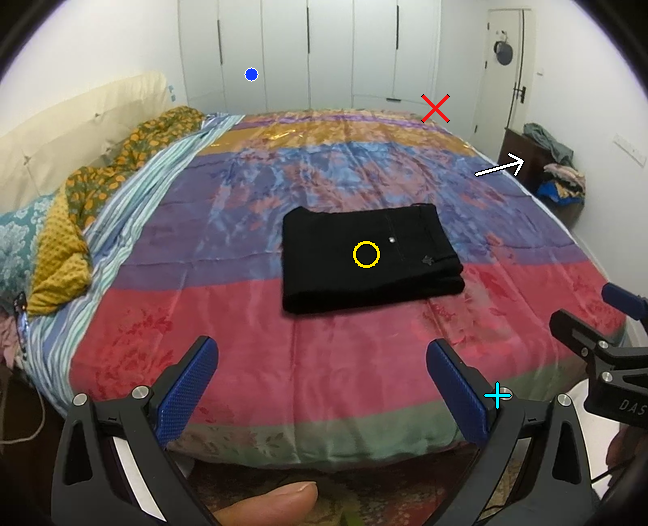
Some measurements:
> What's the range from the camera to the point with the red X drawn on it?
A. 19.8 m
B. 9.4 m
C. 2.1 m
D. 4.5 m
C
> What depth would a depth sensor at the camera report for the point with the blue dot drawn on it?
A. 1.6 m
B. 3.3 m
A
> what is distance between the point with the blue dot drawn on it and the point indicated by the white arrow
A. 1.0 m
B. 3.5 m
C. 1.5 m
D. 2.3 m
D
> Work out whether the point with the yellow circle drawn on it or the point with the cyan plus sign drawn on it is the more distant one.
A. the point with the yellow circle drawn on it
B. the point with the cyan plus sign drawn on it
A
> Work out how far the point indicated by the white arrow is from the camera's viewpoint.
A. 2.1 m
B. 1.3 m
B
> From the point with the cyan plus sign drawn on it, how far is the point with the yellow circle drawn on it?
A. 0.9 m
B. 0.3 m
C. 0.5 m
B
